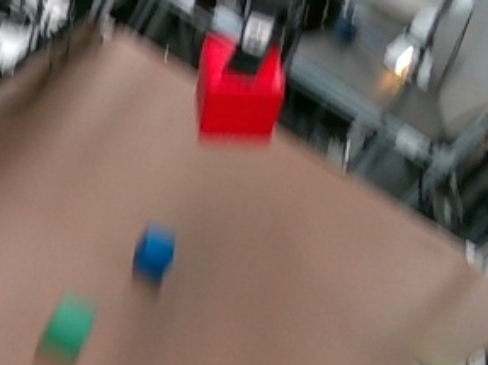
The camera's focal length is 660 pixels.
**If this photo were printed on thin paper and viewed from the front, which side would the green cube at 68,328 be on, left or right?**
left

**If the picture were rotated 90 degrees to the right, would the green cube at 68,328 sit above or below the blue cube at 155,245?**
above

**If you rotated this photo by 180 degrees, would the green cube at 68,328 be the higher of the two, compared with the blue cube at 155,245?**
yes

